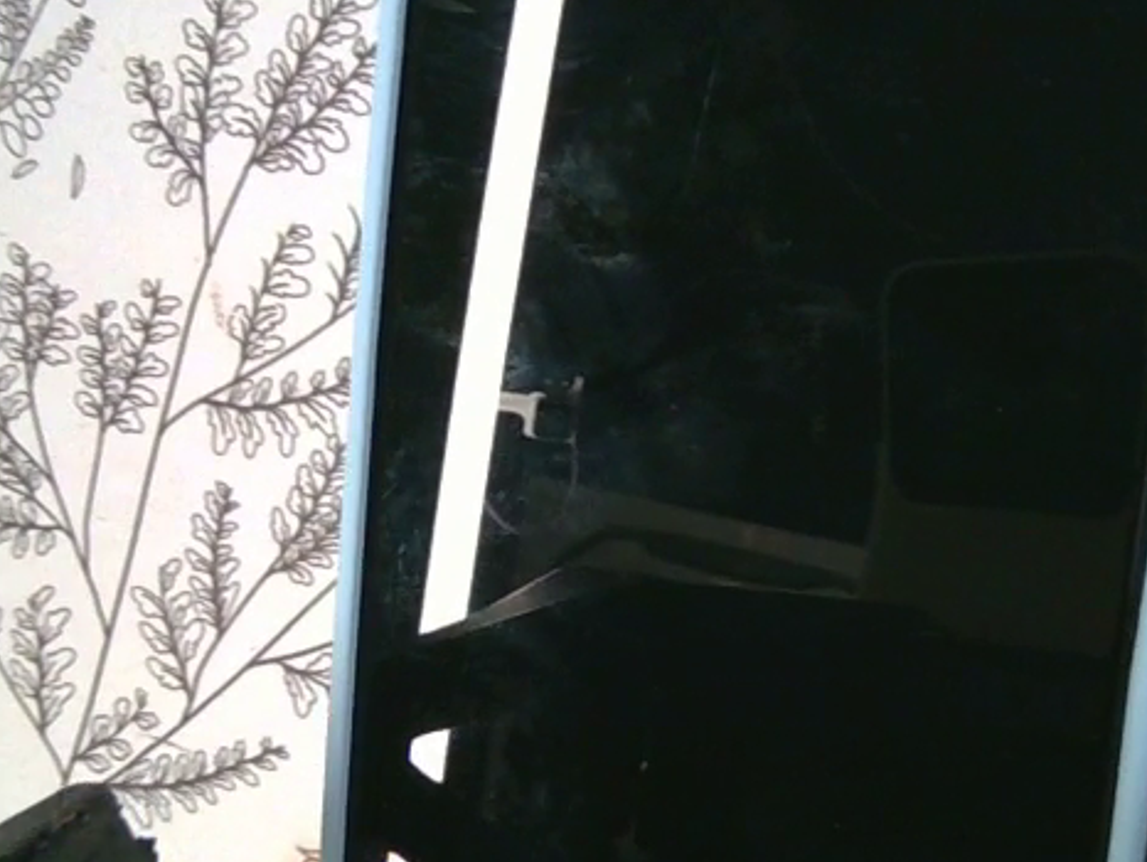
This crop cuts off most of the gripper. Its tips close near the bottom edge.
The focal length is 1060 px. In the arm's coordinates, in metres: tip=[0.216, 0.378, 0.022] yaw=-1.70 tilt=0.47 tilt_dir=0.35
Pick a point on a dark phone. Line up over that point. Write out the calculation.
Dark phone: at (813, 523)
Going straight down, the gripper lands at: (678, 798)
Offset right in the image ≈ 0.014 m
Offset up in the image ≈ 0.028 m
Image right, in the arm's axes = (cos(yaw), sin(yaw)) = (cos(-1.70), sin(-1.70)) = (-0.129, -0.992)
Image up, in the arm's axes = (-sin(yaw), cos(yaw)) = (0.992, -0.129)
Move = offset right * image right + offset up * image up = 0.014 * (-0.129, -0.992) + 0.028 * (0.992, -0.129) = (0.026, -0.018) m
Goal = tip + move = (0.216, 0.378) + (0.026, -0.018) = (0.242, 0.360) m
Distance to move = sqrt(0.026^2 + (-0.018)^2) = 0.032 m
Lined up to begin with (within 0.02 m)? 0.032 >= 0.02, so no
